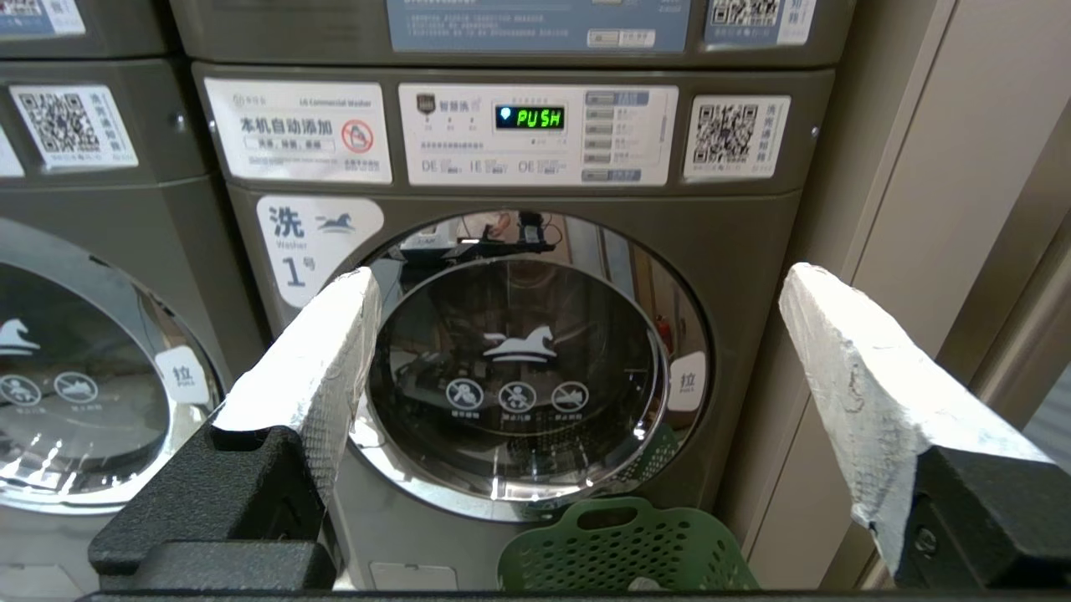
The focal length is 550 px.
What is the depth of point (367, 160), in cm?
58.5
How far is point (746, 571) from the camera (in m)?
0.85
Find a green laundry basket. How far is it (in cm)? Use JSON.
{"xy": [674, 548], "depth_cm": 95.8}
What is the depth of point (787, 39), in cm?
53.0
